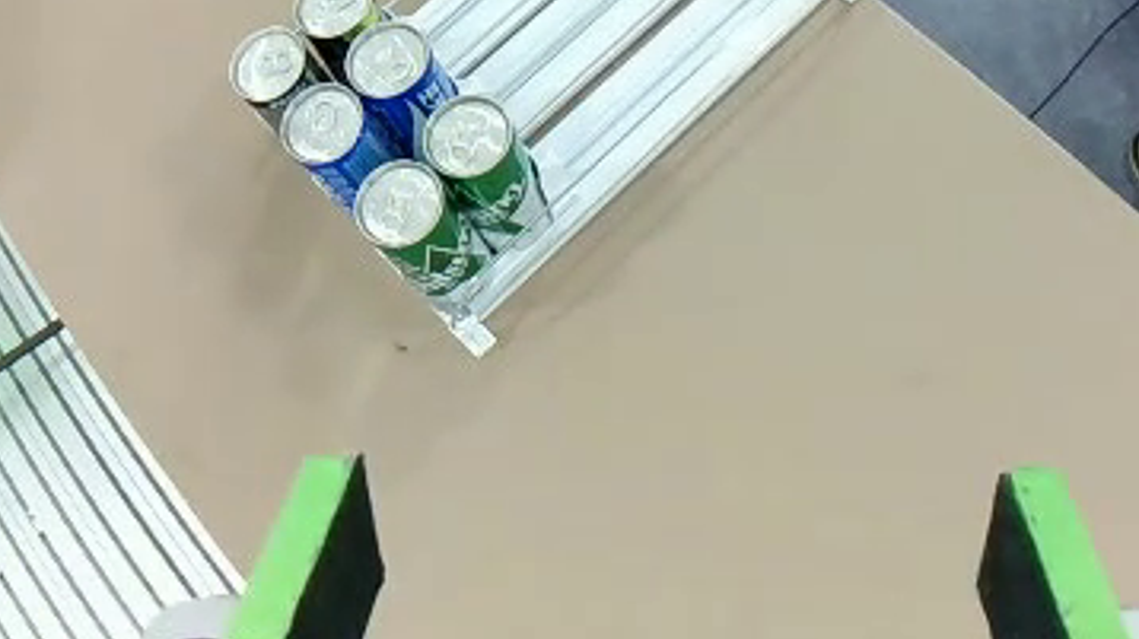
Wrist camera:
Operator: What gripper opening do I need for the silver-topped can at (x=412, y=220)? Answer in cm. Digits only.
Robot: 4.5
